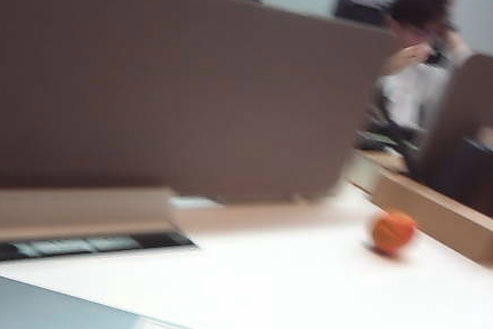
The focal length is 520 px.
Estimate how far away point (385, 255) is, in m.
0.899
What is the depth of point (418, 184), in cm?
112.5
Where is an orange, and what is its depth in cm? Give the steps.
Pixel: (394, 229)
Endpoints: (376, 247), (407, 216)
Span in pixels = √((407 - 376)² + (247 - 216)²) = 44 px
Real span ≈ 7.3 cm
Depth = focal length · real span / span in pixels = 520 · 7.3 / 44 = 86.3 cm
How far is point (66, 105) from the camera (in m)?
0.713
